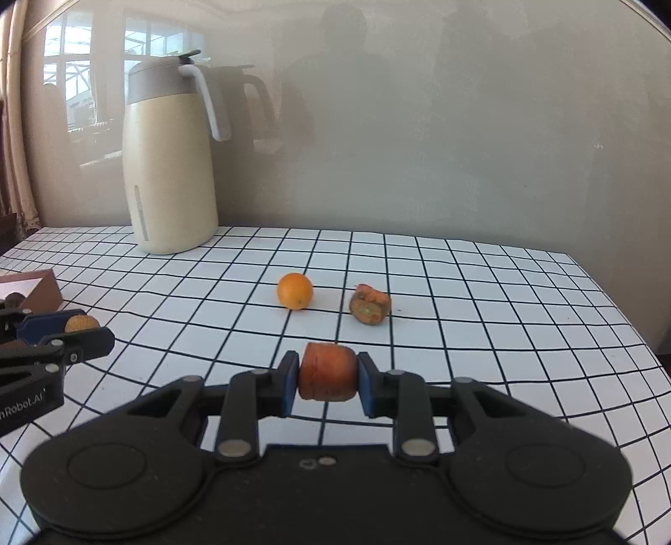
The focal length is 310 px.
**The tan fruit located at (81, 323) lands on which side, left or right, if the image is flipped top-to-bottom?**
Left

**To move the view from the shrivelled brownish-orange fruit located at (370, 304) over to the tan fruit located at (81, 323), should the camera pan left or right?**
Left

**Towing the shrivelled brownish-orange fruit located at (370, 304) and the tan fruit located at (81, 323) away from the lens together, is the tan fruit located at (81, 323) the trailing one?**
Yes

